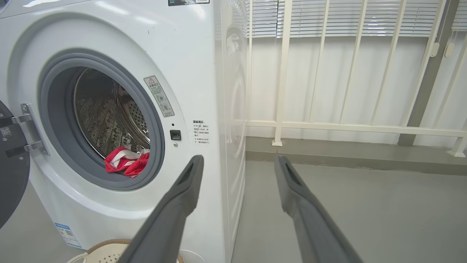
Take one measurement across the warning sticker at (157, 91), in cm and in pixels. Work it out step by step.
Physical span: about 8.4 cm
Edges: (149, 76), (170, 115)
Span in pixels = sqrt((170 - 149)^2 + (115 - 76)^2) = 44 px
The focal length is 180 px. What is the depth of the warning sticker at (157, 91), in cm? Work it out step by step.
Depth = focal length * physical span / span in pixels = 180 * 8.4 / 44 = 34.4 cm
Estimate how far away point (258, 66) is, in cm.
126.2
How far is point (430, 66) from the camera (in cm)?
102.1
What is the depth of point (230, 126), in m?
0.445
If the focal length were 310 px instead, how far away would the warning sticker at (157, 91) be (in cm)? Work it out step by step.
Depth = focal length * physical span / span in pixels = 310 * 8.4 / 44 = 59.2 cm
